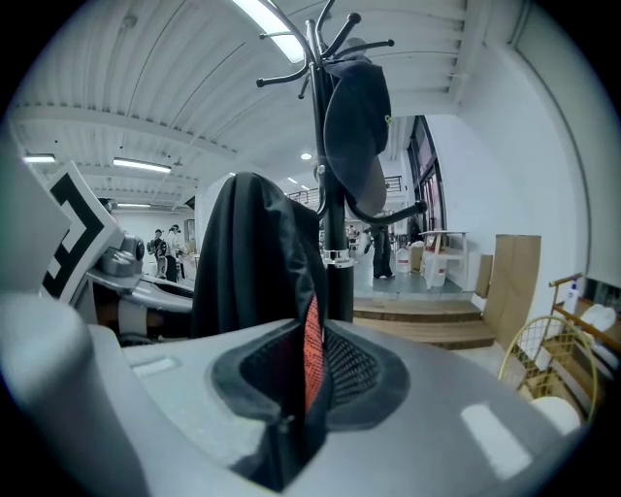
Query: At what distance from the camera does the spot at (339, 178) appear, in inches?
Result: The distance from the camera to the spot at (339, 178) is 5.6 in.
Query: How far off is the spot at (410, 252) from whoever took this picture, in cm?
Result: The spot at (410, 252) sits 245.2 cm from the camera.
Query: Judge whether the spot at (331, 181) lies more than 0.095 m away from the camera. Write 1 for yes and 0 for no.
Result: 1
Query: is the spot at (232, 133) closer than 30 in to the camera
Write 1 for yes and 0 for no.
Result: 0
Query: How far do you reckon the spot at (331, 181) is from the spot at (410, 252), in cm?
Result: The spot at (331, 181) and the spot at (410, 252) are 293.6 cm apart.
